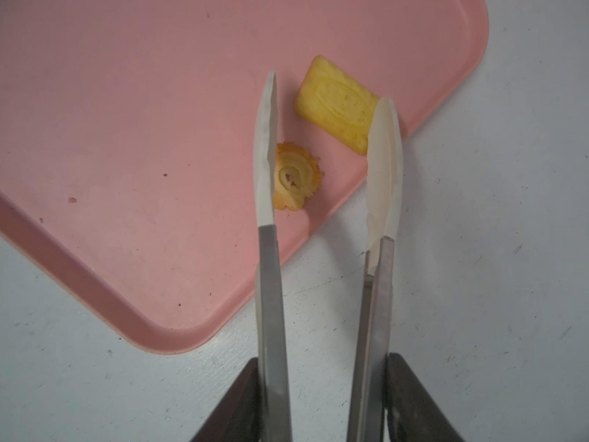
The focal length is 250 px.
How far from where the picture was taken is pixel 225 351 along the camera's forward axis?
163mm

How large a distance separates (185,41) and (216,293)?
0.479 feet

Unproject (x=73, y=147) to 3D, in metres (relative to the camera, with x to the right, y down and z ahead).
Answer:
(-0.127, -0.039, 0.150)

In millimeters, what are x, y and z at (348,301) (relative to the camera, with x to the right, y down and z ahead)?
(40, 55, 177)

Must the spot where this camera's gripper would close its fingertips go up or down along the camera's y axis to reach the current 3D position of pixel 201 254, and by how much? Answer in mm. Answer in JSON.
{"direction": "up", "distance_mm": 34}

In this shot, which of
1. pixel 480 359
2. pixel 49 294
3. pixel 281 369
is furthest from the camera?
pixel 480 359

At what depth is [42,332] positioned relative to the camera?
0.15 m

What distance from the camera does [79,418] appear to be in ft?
0.51

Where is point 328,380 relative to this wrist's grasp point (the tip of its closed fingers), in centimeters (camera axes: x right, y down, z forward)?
(1.6, 5.5, 8.4)

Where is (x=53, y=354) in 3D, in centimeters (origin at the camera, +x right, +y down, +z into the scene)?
(-14.3, 7.4, 15.1)

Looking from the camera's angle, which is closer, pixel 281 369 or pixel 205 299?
pixel 281 369

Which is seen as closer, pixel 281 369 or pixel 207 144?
pixel 281 369

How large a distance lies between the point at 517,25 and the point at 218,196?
268mm

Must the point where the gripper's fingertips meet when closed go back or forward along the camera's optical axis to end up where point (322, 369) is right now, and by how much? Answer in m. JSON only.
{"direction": "forward", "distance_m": 0.083}

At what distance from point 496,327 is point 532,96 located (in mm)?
186

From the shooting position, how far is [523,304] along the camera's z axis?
20.6cm

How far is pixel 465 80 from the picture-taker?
0.18 meters

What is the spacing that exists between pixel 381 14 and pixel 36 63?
0.698 feet

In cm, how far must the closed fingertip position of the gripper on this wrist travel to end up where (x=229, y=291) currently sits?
8.5

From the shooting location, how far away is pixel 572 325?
21.6 centimetres

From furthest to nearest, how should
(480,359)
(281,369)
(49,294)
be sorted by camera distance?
(480,359) > (49,294) > (281,369)

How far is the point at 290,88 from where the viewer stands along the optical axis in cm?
16.5

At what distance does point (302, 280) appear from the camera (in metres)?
0.17

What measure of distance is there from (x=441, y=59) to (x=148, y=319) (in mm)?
262

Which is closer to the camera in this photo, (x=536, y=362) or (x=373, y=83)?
(x=373, y=83)

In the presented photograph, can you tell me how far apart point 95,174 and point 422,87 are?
0.22m

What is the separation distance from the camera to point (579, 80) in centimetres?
21.2
